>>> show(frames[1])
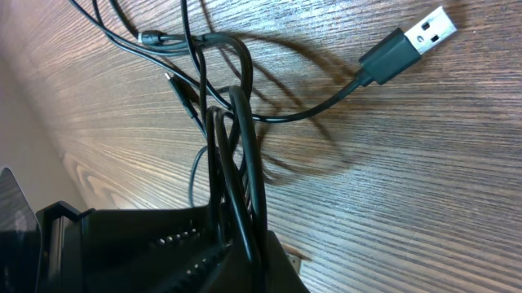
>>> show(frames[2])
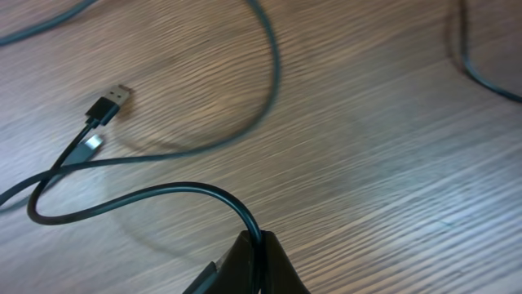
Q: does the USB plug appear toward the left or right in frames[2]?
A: left
